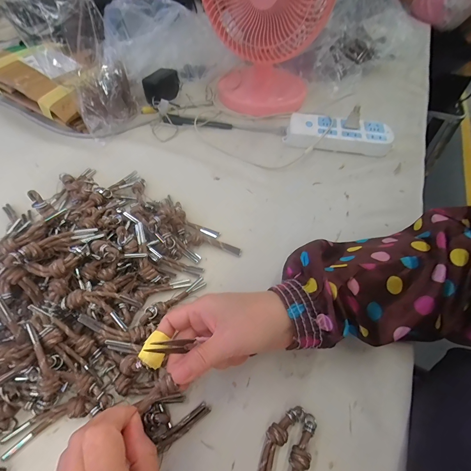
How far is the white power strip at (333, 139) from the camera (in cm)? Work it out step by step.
Edge pixels: (286, 129), (393, 142)
Physical size ≈ 19.3 cm
Size in pixels = sqrt((393 - 286)^2 + (142 - 129)^2) = 108 px
Focal length ≈ 270 px
Depth = focal length * physical size / size in pixels = 270 * 19.3 / 108 = 48.2 cm
